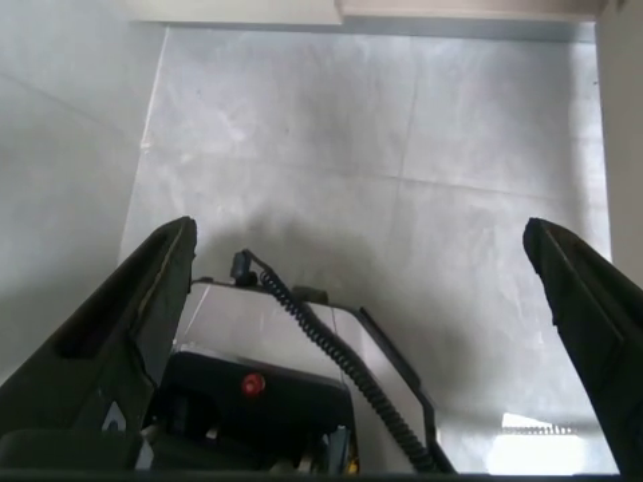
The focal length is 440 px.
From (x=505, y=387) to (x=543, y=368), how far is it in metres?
0.066

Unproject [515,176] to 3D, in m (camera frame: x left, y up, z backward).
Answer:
(-0.328, 0.110, -0.734)

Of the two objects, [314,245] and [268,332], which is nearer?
[268,332]

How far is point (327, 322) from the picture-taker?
0.534m

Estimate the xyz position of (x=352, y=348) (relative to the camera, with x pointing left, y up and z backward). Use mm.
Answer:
(-38, -127, -519)

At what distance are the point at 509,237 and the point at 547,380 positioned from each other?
0.236 metres

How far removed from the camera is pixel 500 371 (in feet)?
2.321

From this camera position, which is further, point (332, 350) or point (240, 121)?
point (240, 121)

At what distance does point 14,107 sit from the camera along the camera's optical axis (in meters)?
0.676

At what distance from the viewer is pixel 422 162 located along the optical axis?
30.71 inches

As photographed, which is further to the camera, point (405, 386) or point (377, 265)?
point (377, 265)

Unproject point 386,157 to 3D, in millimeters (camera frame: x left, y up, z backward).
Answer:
(-119, 153, -800)

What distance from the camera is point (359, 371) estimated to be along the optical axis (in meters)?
0.504

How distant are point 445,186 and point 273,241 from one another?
32.9cm

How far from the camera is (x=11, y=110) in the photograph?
26.48 inches

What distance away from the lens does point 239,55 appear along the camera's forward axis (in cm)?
89.5

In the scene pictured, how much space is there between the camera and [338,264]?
0.796 metres

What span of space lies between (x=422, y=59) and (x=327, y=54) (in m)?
0.182

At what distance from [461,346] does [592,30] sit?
0.551 metres

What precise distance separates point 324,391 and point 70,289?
1.869ft

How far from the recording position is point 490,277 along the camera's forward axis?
2.375 feet
